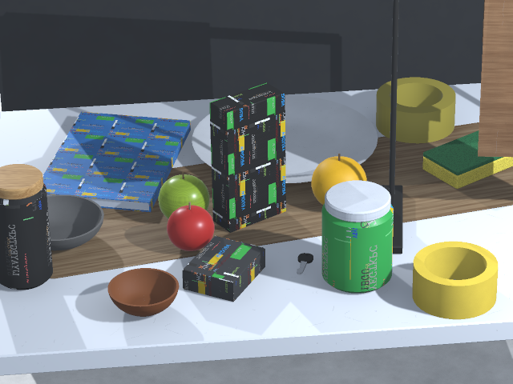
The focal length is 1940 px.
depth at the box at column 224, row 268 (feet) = 7.9
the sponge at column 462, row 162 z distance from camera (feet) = 8.6
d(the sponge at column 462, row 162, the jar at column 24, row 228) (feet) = 2.1
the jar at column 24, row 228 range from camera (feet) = 7.8
